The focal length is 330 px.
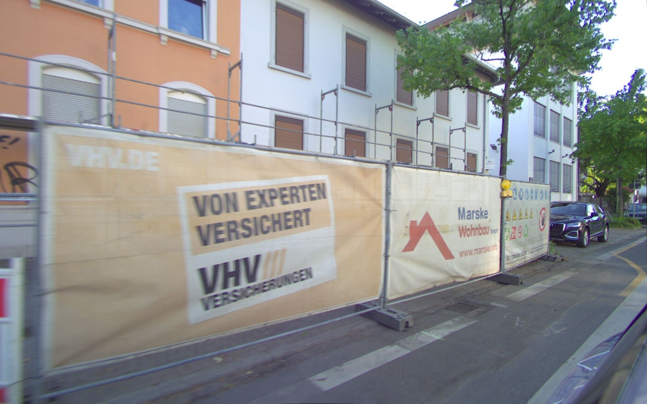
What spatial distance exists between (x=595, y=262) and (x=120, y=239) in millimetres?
10100

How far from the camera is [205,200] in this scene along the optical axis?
2.77m

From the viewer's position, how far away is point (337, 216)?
3728 millimetres

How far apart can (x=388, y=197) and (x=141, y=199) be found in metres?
2.86

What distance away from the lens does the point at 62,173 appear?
2.26 meters

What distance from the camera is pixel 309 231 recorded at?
345 cm

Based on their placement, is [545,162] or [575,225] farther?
[545,162]

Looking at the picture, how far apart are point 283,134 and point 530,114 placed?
63.2 ft

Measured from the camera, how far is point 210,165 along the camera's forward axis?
2861mm

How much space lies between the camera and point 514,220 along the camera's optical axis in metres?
6.75

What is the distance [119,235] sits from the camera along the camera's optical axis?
2444mm

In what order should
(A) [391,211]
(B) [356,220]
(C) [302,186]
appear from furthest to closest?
(A) [391,211], (B) [356,220], (C) [302,186]

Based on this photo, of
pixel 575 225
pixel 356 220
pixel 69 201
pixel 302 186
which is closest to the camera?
pixel 69 201

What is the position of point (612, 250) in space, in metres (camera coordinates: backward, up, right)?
(-10.11, -1.53, 8.85)

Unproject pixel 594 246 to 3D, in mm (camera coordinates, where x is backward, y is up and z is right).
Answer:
(-11069, -1537, 9111)

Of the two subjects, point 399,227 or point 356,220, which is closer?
point 356,220

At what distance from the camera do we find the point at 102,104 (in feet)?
23.5

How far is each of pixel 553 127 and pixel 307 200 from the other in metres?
28.3

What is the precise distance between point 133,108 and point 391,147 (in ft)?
29.5

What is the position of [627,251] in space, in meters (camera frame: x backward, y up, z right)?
(-9.80, -1.52, 9.03)

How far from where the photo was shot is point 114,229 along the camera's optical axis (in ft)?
7.92

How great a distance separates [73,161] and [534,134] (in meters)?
25.9

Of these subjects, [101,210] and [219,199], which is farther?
[219,199]
